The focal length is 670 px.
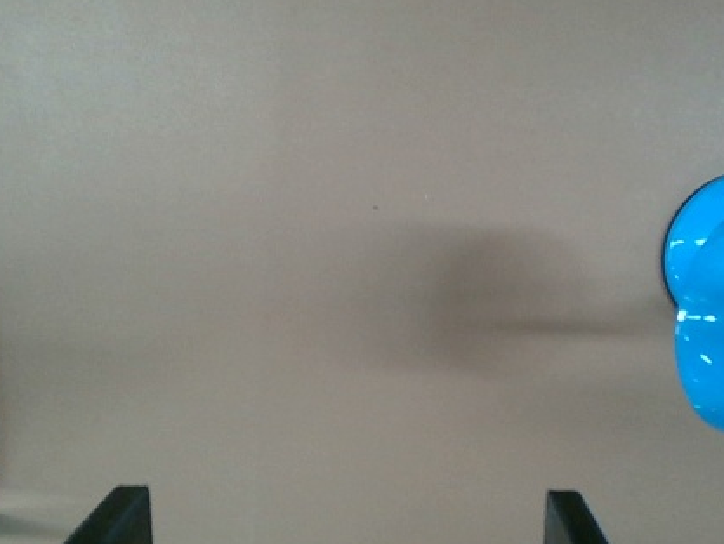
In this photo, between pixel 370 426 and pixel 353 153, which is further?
pixel 370 426

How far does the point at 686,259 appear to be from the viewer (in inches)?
21.50

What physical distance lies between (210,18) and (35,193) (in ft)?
0.675

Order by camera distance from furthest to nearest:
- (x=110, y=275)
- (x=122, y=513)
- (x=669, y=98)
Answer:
1. (x=110, y=275)
2. (x=669, y=98)
3. (x=122, y=513)

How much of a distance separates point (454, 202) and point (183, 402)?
0.289 metres

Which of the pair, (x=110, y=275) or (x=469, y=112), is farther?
(x=110, y=275)

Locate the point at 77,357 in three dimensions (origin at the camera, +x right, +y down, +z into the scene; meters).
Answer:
(-0.243, 0.073, 0.588)

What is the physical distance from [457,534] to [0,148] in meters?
0.510

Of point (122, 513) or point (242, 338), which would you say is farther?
point (242, 338)

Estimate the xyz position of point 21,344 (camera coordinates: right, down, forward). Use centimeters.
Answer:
(-29.0, 6.2, 58.9)

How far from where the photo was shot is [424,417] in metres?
0.584

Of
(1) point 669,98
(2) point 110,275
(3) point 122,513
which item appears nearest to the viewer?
(3) point 122,513

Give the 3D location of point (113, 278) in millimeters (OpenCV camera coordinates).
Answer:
(-208, 6, 577)

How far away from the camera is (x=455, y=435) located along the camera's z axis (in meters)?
0.585

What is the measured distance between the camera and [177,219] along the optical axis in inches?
22.32

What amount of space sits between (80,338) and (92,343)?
0.44 inches

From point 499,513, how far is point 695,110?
38.3cm

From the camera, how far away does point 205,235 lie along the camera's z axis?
56.8cm

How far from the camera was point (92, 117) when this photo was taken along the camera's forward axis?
0.557m

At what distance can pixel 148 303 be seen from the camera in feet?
1.899

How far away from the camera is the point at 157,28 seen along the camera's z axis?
0.543 m

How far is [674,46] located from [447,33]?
0.184 metres

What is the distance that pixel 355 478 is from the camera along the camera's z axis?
59.6 cm
